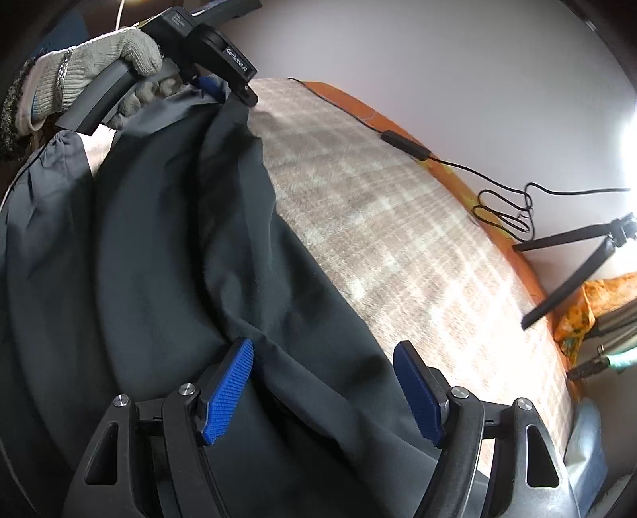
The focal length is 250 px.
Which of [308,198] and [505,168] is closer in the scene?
[308,198]

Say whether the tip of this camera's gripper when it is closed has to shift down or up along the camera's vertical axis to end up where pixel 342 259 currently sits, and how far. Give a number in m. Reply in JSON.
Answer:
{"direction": "up", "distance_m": 0.044}

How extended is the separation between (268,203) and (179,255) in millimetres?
58

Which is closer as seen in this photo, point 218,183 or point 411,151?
point 218,183

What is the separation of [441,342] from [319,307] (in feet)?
0.284

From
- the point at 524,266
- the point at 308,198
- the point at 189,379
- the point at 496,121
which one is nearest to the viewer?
the point at 189,379

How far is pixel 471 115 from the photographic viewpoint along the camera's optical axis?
222mm

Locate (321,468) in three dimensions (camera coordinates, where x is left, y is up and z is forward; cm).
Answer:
(-0.1, -8.8, 8.5)

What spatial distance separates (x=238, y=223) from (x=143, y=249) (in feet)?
0.184

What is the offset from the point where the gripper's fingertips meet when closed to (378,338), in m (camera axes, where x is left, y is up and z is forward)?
(-0.031, 0.000, 0.001)

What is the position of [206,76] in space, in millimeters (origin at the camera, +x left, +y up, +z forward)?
(126, 218, 187)

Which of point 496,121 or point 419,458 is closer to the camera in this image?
point 419,458

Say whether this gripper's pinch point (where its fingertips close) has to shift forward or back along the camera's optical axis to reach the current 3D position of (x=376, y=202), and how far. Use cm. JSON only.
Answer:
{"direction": "forward", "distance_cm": 5.7}

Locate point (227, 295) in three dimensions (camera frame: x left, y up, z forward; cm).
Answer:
(4.3, -1.1, 11.0)

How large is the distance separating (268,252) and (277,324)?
0.120 feet

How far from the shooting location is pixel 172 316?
3.91 inches

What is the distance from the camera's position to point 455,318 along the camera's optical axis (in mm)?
156

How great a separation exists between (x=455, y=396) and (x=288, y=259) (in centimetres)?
10.4

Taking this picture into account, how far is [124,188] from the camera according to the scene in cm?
11.3

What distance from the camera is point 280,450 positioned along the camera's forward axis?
0.285ft

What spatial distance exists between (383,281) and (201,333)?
0.108 meters

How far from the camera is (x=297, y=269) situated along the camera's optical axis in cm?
13.1

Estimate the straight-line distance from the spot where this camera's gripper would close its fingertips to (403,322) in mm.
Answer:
51

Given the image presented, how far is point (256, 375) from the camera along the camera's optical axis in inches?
4.00

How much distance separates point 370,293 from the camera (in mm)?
143

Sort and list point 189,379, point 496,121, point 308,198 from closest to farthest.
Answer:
point 189,379
point 308,198
point 496,121

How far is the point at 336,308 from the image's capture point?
123mm
